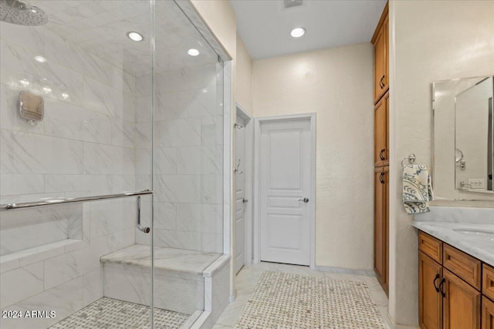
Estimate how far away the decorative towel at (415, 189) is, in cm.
179.1
